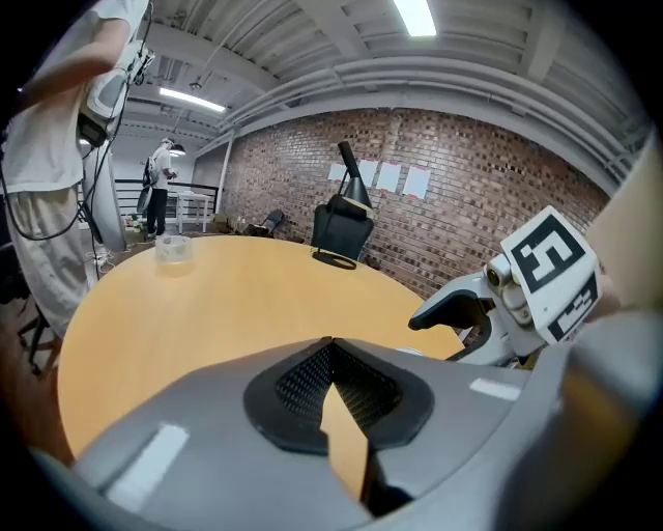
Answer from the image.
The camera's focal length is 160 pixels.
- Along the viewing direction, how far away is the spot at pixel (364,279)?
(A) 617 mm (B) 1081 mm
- (A)
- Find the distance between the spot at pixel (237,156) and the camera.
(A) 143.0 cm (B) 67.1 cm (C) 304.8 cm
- (C)
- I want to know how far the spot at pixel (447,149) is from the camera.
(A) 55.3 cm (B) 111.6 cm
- (B)
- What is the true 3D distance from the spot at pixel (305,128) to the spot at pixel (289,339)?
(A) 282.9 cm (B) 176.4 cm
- (A)
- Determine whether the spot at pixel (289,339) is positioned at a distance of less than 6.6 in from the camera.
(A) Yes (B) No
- (B)
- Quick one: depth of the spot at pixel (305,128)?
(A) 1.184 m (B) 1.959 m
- (B)
